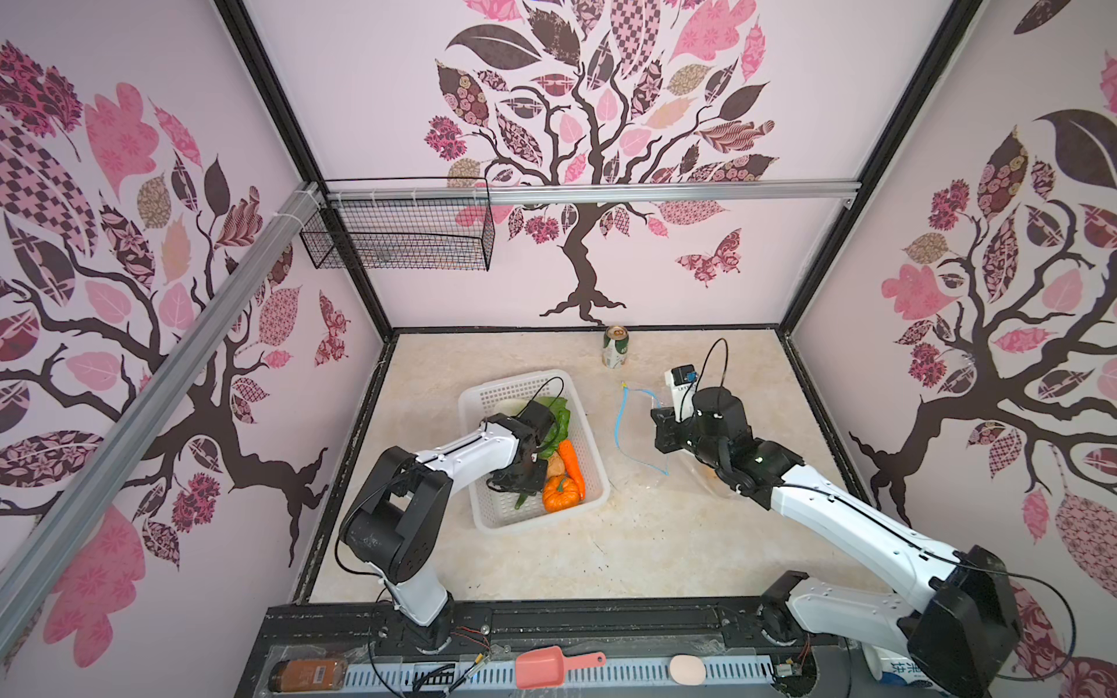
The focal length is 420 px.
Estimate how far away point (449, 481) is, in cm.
48.4
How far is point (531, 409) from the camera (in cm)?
77.9
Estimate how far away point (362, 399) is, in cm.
115.3
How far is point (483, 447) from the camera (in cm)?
59.2
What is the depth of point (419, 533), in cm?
47.0
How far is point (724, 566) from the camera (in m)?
0.83
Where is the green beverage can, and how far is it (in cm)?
(615, 346), 106.7 cm
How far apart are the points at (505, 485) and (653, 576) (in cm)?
33.8
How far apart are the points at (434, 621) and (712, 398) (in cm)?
53.7
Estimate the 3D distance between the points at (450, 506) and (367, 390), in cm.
54.3
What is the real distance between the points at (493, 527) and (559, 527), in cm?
16.3
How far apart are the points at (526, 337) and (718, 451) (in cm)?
74.2
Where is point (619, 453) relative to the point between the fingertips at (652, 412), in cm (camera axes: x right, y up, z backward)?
-6.1, -8.2, -1.3
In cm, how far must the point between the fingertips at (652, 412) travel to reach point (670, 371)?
12.4
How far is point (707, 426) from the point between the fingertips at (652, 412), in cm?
20.4
